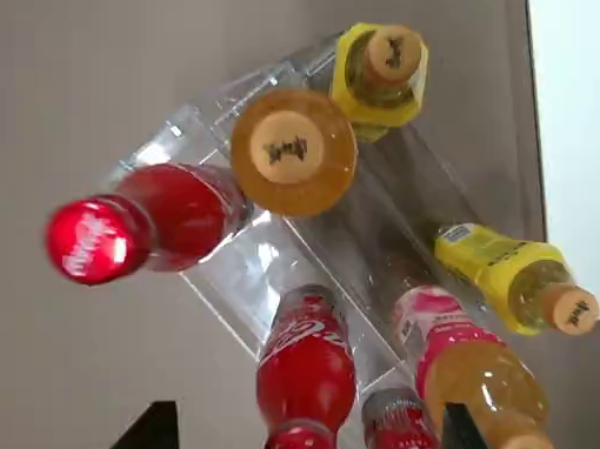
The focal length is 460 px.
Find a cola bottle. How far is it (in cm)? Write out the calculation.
Pixel: (305, 373)
Endpoints: (258, 400), (353, 400)
Size in the image = 353 - 258 = 95 px
Real size: about 4.4 cm
Distance = focal length * real size / size in the image = 460 * 4.4 / 95 = 21.3 cm
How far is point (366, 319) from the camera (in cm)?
34.4
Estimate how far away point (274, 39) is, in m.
0.44
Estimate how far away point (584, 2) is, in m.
0.44
